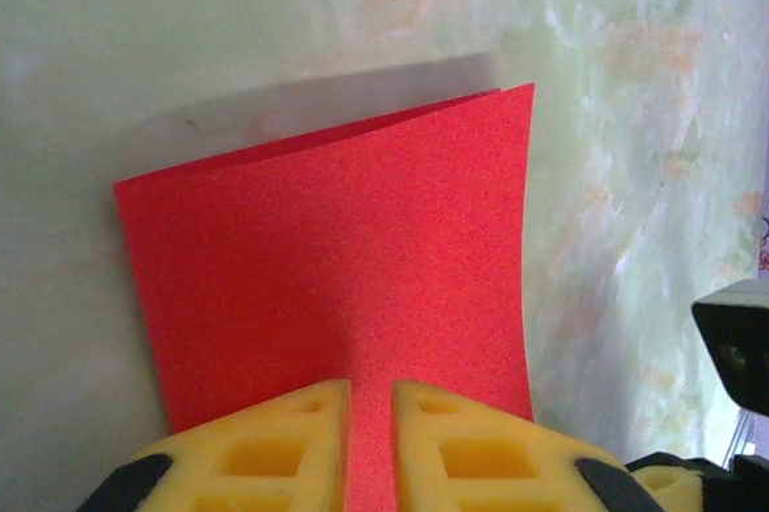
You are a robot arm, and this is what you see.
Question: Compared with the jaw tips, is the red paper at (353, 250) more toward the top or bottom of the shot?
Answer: top

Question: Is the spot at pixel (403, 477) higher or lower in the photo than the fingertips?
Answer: lower

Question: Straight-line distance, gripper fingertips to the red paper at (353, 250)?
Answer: approximately 23 millimeters

